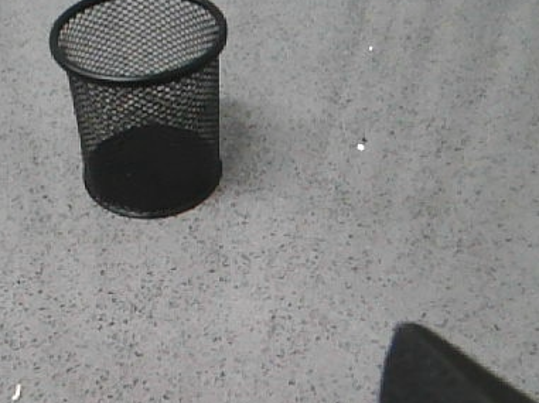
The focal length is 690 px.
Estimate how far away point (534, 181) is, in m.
0.391
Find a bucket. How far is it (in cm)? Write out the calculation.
Pixel: (142, 102)
Edges: (73, 99), (220, 105)
Size in pixels = sqrt((220 - 73)**2 + (105 - 99)**2) = 147 px
Actual size ~ 7.6 cm
Depth = focal length * actual size / size in pixels = 690 * 7.6 / 147 = 35.7 cm
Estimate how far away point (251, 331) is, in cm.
32.8
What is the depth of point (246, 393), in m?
0.305
